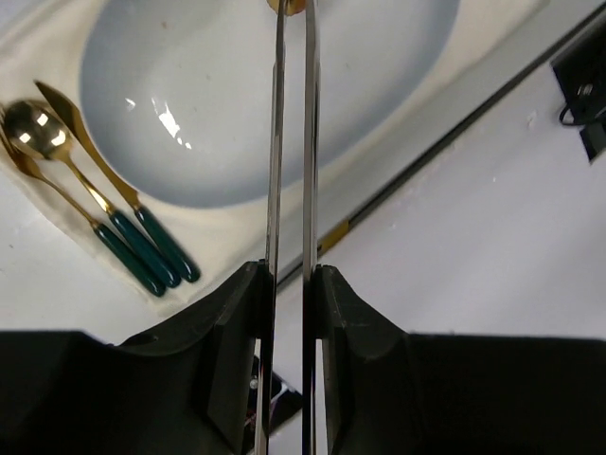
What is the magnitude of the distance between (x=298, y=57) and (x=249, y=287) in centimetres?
25.1

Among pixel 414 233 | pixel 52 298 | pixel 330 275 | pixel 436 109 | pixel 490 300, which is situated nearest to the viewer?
pixel 330 275

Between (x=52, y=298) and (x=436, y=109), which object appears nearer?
(x=52, y=298)

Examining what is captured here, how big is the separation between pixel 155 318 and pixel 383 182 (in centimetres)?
25.1

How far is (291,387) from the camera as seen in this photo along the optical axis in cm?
40.3

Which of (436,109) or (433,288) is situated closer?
(436,109)

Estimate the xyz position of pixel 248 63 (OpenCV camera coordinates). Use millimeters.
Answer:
(-44, -136, 301)

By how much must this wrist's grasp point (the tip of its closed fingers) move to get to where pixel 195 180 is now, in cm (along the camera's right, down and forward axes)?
(-8.3, -5.8, 15.7)

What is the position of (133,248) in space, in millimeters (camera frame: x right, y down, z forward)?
(-145, 15, 318)

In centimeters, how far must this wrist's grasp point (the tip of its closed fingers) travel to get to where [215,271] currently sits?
21.1

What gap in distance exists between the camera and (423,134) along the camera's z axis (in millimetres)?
358

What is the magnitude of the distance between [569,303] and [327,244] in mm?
330

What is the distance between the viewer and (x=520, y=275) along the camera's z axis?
42.7cm

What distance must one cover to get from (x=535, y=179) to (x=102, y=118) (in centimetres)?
41.7

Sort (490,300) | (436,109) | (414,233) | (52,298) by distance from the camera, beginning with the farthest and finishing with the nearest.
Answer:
(490,300)
(414,233)
(436,109)
(52,298)

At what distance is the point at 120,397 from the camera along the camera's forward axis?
0.044m

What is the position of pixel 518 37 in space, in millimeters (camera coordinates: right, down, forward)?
(207, -186, 354)

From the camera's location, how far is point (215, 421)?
0.246ft

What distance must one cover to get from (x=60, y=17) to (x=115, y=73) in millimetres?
54

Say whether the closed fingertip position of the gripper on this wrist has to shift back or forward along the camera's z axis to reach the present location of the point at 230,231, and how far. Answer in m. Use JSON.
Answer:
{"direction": "forward", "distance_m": 0.188}

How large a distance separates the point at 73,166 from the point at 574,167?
49.4cm

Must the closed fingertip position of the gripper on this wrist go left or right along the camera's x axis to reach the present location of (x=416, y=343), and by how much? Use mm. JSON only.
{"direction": "right", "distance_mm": 16}

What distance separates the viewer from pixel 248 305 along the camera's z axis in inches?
4.46

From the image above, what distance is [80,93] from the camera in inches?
10.03

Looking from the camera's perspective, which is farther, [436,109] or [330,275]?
[436,109]

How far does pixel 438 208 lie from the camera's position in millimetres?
380

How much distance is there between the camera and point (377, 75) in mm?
322
